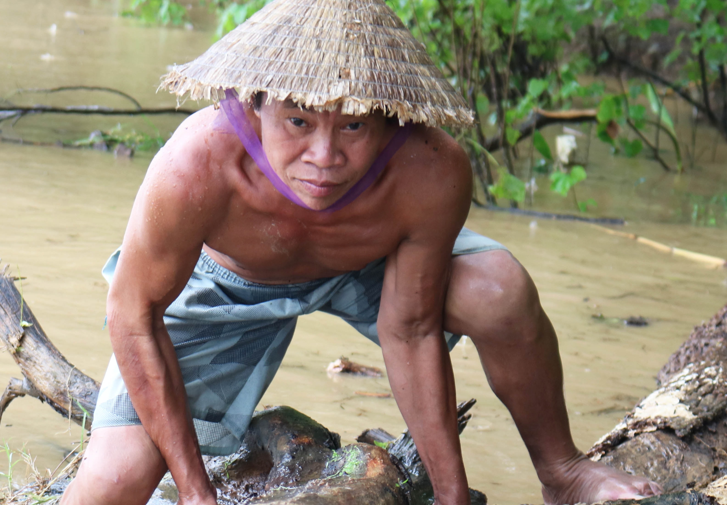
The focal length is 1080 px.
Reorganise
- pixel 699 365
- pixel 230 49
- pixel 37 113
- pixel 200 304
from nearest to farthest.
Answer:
pixel 230 49 < pixel 200 304 < pixel 699 365 < pixel 37 113

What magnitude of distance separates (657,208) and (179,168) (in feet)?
17.0

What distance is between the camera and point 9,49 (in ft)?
32.4

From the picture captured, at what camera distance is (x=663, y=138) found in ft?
30.0

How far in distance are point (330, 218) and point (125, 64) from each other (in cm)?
815

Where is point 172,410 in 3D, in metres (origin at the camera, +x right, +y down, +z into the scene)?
(-0.43, 0.35, 2.38)

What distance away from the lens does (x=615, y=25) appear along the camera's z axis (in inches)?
407

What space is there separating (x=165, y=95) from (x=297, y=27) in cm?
722

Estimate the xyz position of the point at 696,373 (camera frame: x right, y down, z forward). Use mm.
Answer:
(951, 349, 3130)

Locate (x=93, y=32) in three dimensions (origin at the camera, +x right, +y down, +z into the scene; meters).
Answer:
(-2.96, -2.41, 11.79)

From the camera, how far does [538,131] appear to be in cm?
649

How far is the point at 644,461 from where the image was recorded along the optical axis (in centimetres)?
282

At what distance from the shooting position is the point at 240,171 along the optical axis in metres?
2.32

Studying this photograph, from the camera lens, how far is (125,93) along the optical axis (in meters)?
8.40

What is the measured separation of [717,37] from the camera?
6.87 m

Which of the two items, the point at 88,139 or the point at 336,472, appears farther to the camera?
the point at 88,139

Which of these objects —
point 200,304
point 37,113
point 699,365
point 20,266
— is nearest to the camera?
point 200,304

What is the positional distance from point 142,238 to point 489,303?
32.1 inches

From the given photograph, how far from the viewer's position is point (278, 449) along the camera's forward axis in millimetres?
2652

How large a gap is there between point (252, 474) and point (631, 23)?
4.79 meters

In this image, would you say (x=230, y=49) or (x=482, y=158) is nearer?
(x=230, y=49)

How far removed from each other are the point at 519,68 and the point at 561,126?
212cm

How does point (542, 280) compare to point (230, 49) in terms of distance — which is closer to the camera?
point (230, 49)
